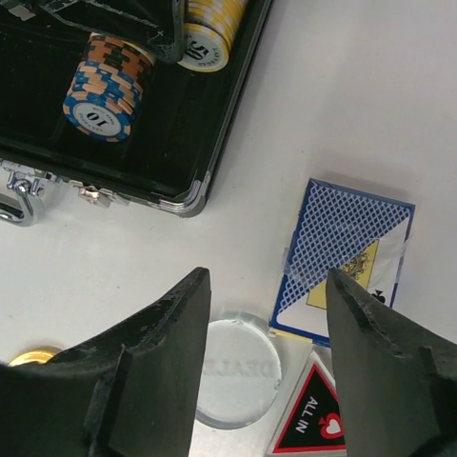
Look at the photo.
[INFO] the blue-backed card deck at (347,238) forward separation from the fingertips along the gripper's pointing direction: 0.06 m
[INFO] left or right from the fingertips to the red-and-black triangle token at (310,419): Right
[INFO] the blue-backed card deck at (347,238) lateral position vs fingertips: Right 0.04 m
